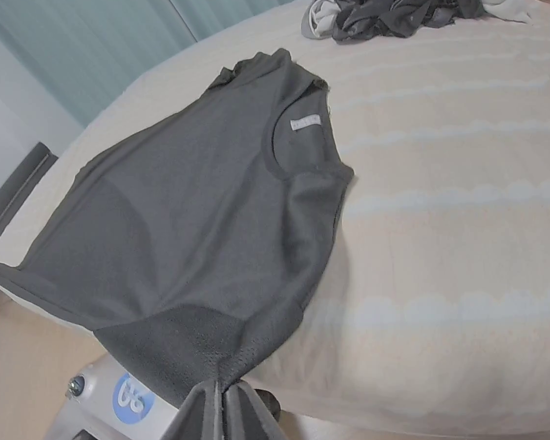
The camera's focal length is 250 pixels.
more distant of pixel column 422, row 304 / pixel column 107, row 403 = pixel column 107, row 403
nearer of pixel column 117, row 140 and pixel column 118, row 73 = pixel column 117, row 140
range to pixel column 121, row 282 (inches) = 8.7
pixel column 116, row 40 z distance from camera (inches) = 57.6
pixel column 258, row 303 camera depth (inches) = 5.8
distance pixel column 118, row 73 to pixel column 422, row 304 (inches) = 94.9
distance between pixel column 116, row 40 and pixel column 258, row 303 (inches) = 88.4
